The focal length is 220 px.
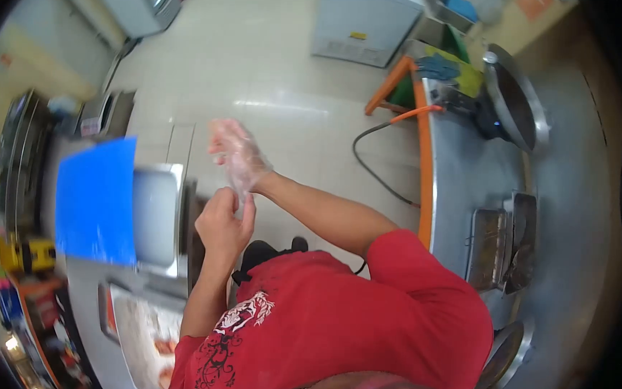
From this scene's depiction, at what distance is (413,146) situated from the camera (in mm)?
1789

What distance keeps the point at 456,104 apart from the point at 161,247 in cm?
123.1

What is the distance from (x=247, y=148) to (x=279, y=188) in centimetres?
8.6

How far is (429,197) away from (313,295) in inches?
26.66

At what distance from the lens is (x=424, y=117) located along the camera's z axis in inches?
31.87

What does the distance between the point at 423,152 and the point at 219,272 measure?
0.852m

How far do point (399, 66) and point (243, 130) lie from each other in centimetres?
111.9

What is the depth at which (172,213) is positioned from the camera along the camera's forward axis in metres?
0.538

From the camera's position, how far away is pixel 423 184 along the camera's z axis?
2.687 feet

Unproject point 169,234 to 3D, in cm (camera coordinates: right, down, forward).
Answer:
(-39.7, 11.5, 53.0)

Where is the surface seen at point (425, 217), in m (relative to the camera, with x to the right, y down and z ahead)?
(0.450, 0.092, 0.791)

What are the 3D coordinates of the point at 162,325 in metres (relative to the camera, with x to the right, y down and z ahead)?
(-0.486, 0.440, 0.519)

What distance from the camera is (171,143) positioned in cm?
139.8

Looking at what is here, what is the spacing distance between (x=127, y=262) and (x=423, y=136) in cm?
124.9

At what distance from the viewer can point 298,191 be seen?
0.386 metres

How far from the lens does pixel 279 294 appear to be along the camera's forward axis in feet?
1.017

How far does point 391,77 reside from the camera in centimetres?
112.9

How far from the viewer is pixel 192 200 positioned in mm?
660
